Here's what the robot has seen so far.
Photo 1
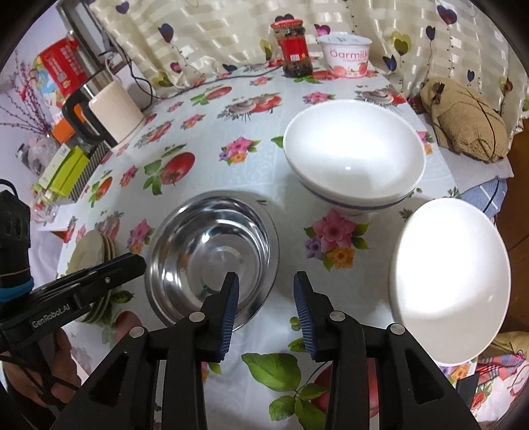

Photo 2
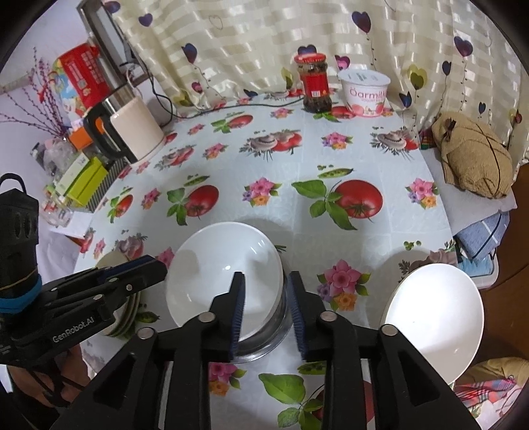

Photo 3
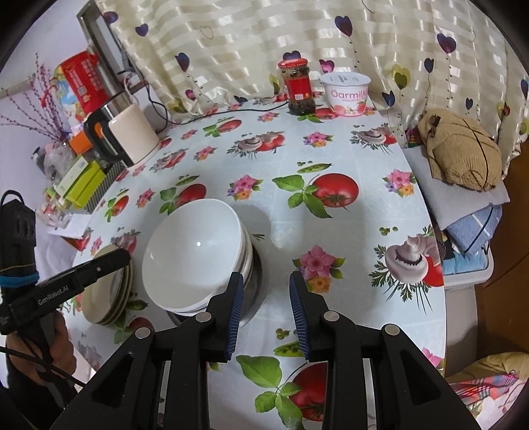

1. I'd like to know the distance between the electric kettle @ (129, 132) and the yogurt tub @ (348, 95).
56.5cm
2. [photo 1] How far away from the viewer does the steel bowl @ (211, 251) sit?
19.4cm
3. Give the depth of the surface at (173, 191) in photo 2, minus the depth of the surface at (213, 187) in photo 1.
12.3cm
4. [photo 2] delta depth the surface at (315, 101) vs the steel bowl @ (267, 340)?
21.2cm
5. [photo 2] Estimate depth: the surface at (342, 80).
30.8cm
